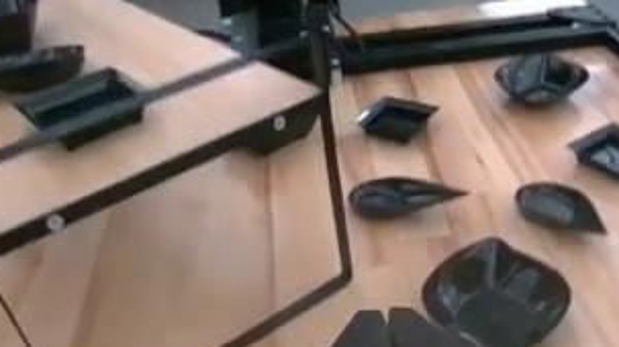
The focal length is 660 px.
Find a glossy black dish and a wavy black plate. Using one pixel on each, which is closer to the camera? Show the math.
Glossy black dish: at (554, 207), depth: about 49.4 cm
Wavy black plate: at (13, 74), depth: about 39.7 cm
Comparison: 39.7 < 49.4
Closer to the camera: wavy black plate
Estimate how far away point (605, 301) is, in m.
0.427
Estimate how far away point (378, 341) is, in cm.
9.0
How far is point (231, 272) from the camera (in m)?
0.484
